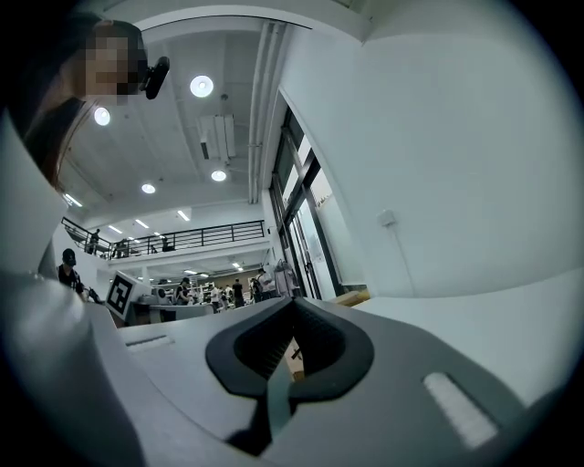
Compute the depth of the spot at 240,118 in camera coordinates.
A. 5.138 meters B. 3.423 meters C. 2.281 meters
B. 3.423 meters

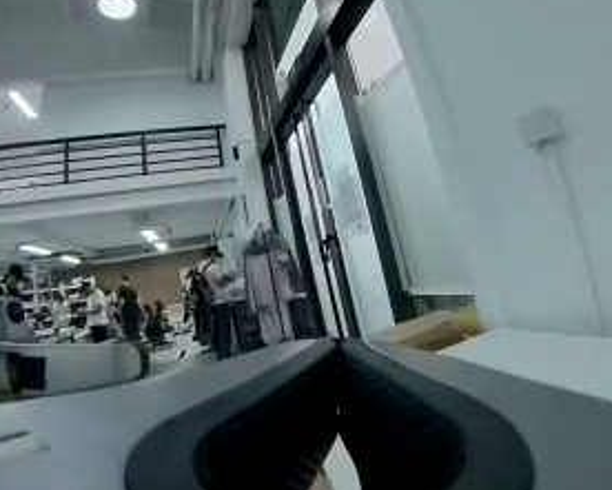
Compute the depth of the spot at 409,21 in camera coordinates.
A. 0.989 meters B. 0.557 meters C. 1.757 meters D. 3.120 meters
A. 0.989 meters

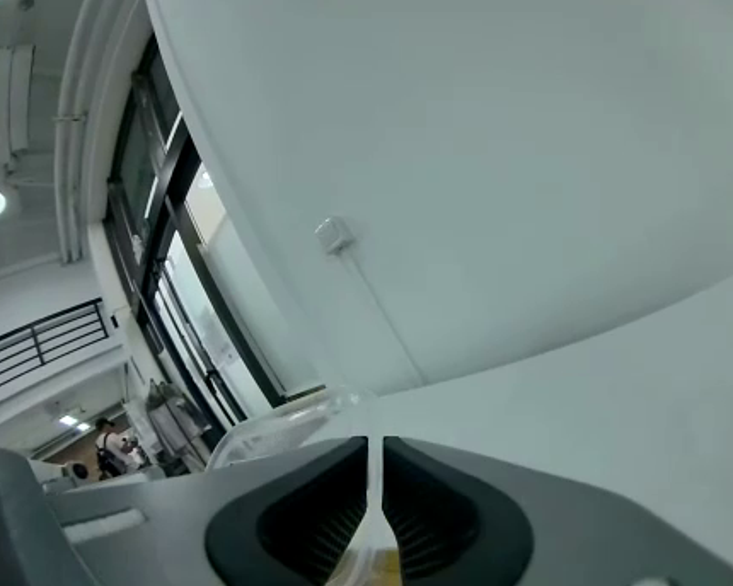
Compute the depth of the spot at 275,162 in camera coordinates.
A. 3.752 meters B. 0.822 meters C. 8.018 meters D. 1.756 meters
B. 0.822 meters

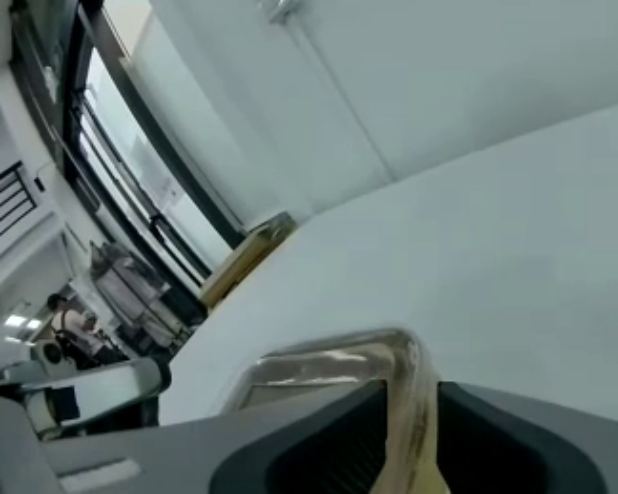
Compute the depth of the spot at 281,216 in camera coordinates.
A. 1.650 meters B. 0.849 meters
A. 1.650 meters

